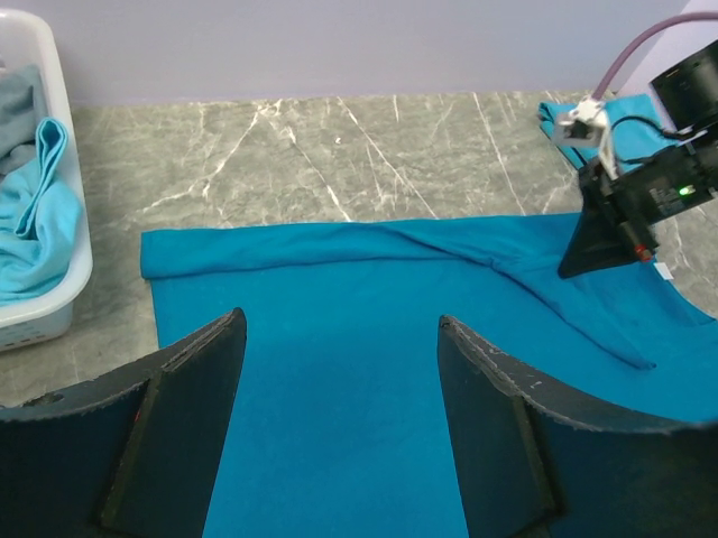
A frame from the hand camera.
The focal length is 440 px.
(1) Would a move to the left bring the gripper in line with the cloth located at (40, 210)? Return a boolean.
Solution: true
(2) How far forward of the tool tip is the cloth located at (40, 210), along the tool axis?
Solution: Approx. 131 millimetres.
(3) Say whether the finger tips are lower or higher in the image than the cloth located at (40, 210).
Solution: Lower.
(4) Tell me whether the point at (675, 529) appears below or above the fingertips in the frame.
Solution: Below.
